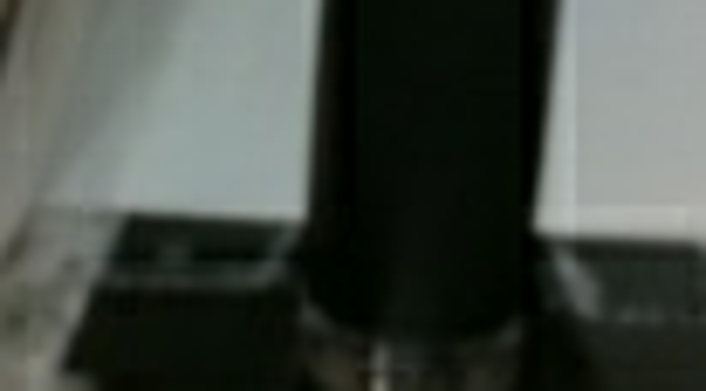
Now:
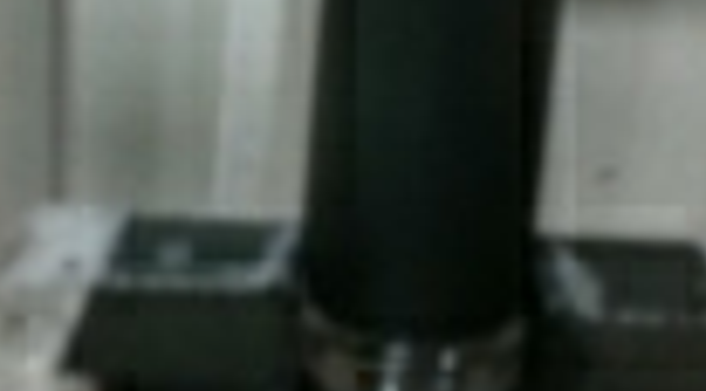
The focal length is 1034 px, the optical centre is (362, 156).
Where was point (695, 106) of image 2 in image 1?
out of view
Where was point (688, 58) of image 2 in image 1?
out of view
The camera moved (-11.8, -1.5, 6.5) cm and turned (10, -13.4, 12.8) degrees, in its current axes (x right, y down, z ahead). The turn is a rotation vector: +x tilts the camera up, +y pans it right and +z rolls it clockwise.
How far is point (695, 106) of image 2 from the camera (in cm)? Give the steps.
Match in image 1: out of view, so can't triangulate
Depth ≈ 10.7 cm
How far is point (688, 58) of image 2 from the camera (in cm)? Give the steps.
Match in image 1: out of view, so can't triangulate
Depth ≈ 10.6 cm
